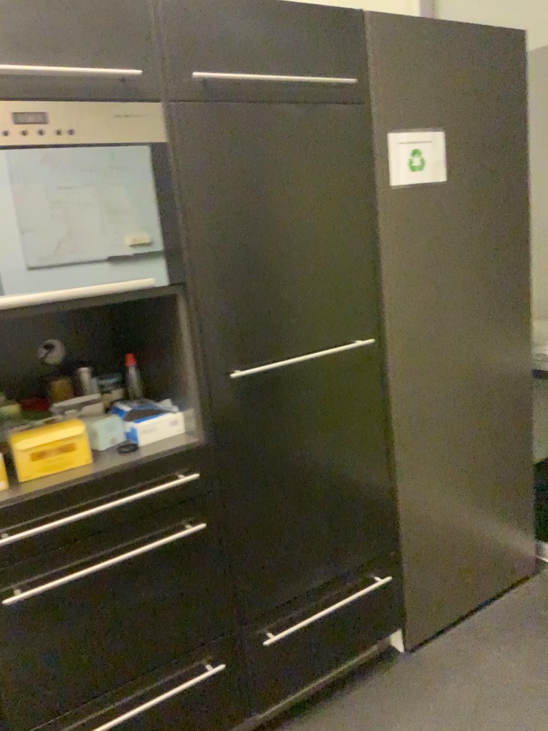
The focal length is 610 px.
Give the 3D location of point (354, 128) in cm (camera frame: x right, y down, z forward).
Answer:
(21, -59, 159)

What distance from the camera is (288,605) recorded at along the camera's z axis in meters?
1.66

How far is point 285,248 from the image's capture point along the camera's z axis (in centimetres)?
151

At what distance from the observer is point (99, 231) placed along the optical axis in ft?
4.16

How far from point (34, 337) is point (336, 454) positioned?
92cm

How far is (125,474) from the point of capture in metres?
1.35

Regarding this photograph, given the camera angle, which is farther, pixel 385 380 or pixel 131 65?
pixel 385 380

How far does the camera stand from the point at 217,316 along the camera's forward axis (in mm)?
1439

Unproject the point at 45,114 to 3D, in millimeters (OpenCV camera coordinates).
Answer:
(-438, -469, 1181)

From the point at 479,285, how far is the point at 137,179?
1.15 meters

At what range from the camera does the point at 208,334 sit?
1438 millimetres

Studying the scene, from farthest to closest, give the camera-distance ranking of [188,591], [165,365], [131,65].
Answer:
[165,365] → [188,591] → [131,65]

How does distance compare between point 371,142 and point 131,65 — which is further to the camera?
point 371,142

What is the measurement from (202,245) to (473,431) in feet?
3.79

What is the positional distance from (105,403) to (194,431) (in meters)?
0.30

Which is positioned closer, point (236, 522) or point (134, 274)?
point (134, 274)

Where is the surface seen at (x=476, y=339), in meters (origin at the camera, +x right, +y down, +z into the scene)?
(0.66, -0.06, 1.97)

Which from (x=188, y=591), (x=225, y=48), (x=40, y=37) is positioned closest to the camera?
(x=40, y=37)

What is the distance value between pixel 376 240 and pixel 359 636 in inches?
46.1

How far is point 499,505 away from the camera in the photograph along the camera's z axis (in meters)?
2.14

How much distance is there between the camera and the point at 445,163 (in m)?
1.78

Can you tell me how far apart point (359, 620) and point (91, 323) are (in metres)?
1.19

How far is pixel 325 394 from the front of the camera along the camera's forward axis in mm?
1645
